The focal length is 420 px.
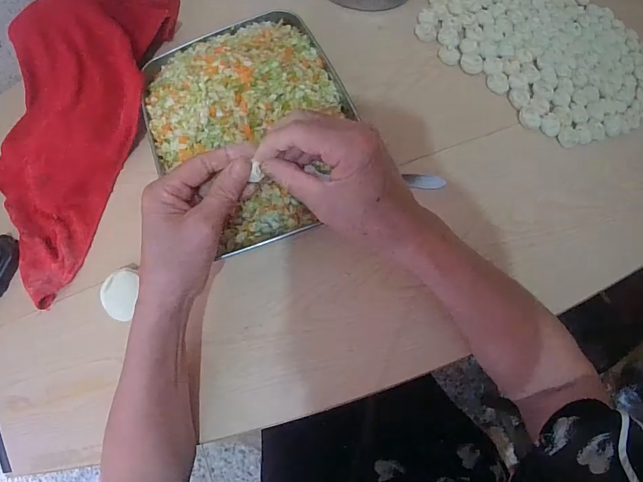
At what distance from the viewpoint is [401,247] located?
30.7 cm

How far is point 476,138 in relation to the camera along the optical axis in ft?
1.375

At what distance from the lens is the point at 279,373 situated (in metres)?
0.377

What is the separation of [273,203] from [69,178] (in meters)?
0.232

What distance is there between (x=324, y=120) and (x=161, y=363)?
0.223 metres

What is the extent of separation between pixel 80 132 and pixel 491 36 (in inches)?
19.32

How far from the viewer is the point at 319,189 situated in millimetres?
301

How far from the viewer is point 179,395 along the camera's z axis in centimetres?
32.9

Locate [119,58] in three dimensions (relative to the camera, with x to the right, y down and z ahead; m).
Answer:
(-0.213, -0.214, 0.405)

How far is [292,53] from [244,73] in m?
0.075

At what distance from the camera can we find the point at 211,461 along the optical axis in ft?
3.316

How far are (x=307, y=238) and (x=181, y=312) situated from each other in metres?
0.141

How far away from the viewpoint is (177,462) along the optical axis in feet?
1.047

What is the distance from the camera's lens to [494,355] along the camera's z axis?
13.07 inches

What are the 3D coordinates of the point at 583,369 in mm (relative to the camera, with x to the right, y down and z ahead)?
(241, 100, 309)

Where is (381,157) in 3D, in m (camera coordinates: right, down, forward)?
(0.042, -0.057, 0.283)

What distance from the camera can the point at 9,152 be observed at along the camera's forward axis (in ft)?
1.394
